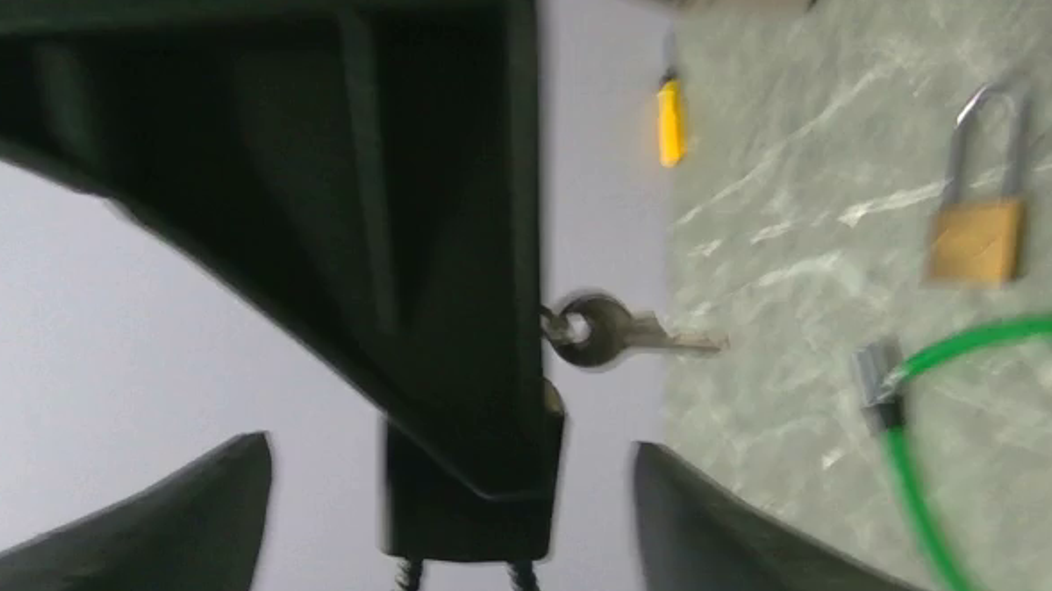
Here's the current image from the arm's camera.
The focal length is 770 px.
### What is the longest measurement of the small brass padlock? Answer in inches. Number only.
4.5

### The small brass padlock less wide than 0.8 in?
no

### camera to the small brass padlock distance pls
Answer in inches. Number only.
17.0

